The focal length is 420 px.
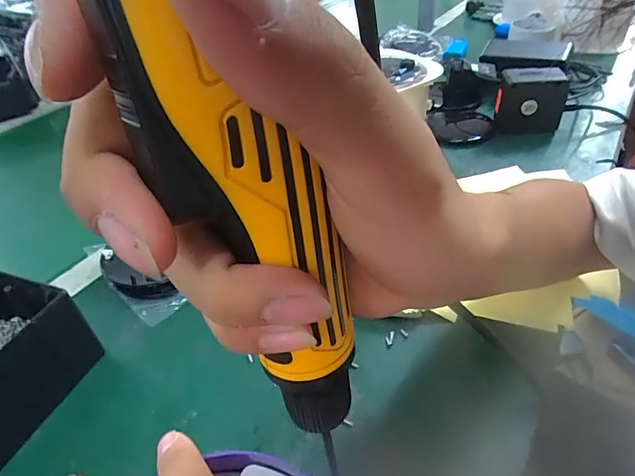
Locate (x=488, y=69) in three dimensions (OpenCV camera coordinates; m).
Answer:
(0.259, -0.256, 0.625)

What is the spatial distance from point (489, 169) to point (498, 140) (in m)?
0.075

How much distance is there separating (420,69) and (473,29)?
0.552 meters

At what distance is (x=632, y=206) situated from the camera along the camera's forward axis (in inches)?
10.74

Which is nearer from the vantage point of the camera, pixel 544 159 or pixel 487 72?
pixel 544 159

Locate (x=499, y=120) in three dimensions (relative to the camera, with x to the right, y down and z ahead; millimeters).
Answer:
(247, -159, 558)

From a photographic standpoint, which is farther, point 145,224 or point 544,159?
point 544,159

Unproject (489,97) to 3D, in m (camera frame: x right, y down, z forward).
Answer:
(0.262, -0.215, 0.627)

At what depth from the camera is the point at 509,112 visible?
54.6 centimetres

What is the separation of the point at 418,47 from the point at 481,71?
19.9cm

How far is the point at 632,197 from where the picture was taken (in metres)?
0.271

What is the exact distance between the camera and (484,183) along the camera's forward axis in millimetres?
501

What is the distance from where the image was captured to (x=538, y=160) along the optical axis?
0.511m

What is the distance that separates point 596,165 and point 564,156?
0.119ft

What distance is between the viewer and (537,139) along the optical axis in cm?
54.6

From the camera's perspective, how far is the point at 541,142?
0.541 metres

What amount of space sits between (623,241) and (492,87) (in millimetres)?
421

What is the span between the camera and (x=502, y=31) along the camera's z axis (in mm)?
865

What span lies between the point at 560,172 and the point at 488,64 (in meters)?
0.233

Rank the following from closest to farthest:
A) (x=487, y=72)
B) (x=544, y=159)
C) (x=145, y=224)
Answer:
1. (x=145, y=224)
2. (x=544, y=159)
3. (x=487, y=72)

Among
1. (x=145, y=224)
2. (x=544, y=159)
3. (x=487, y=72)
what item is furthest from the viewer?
(x=487, y=72)

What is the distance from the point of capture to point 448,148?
0.548 metres
